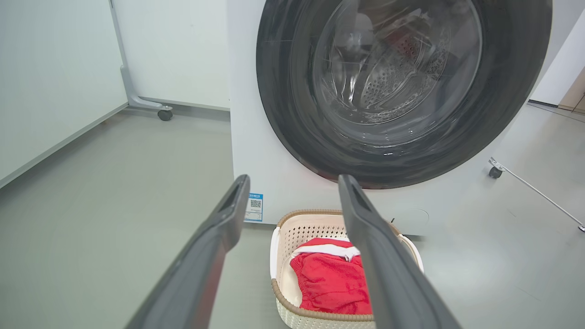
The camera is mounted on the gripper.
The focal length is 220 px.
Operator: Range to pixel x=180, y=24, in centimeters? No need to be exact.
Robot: 97 cm
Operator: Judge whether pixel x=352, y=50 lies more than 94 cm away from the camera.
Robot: No
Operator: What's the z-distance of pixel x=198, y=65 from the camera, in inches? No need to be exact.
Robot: 42 in
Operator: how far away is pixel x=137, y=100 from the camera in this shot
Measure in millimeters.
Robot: 1166 mm
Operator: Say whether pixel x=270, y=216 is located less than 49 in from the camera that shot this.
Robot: Yes
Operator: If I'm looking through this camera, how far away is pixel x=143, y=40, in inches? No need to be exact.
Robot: 40 in
